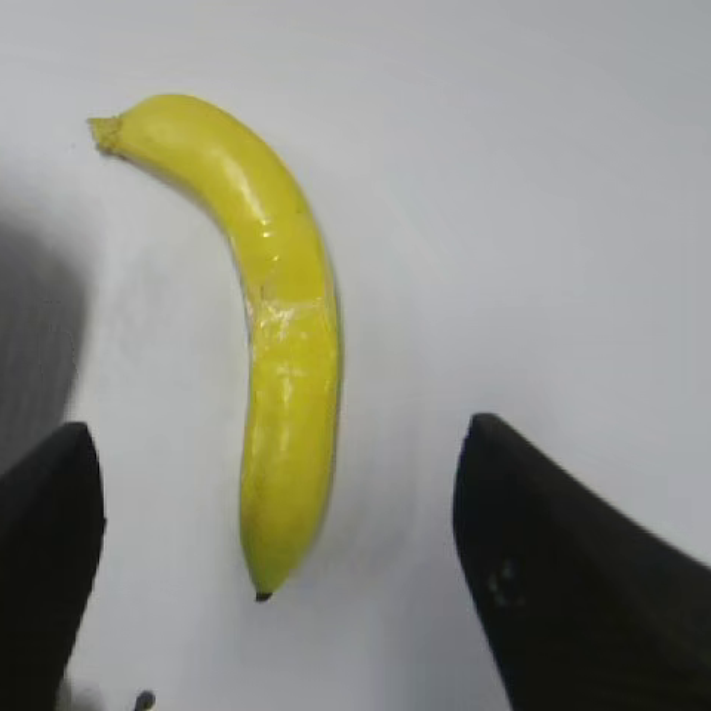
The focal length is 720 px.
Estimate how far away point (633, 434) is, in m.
0.275
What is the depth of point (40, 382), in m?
0.250
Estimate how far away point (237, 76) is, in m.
0.266
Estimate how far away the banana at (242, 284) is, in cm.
23.7
